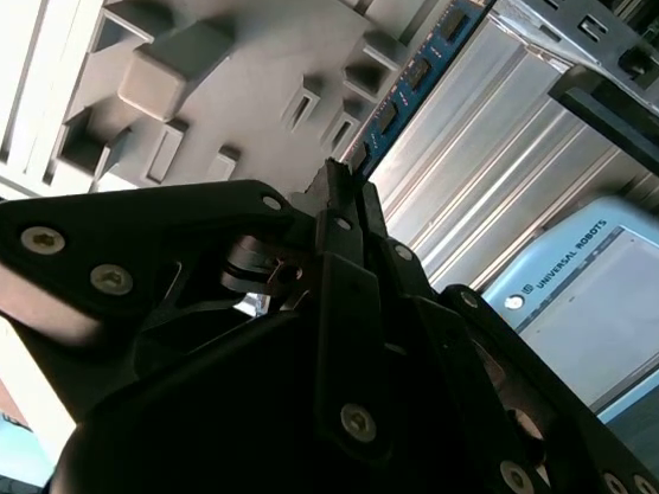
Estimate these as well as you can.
Relative to the point at x=384, y=226, how far back does the point at x=381, y=193 sit (cm)? Reply in plain English.
Roughly 26.6 centimetres.
Could you estimate how far the point at x=467, y=116 is from the camera (cm)? Reply in plain English.
Its depth is about 37.1 centimetres.
What's the camera's distance to the ram seen at x=414, y=81 (cm)? Reply in plain English.
Looks like 15.3 centimetres.
Which of the two, the point at x=170, y=78 or the point at x=108, y=358, is further from the camera? Reply in plain English.
The point at x=170, y=78 is more distant.
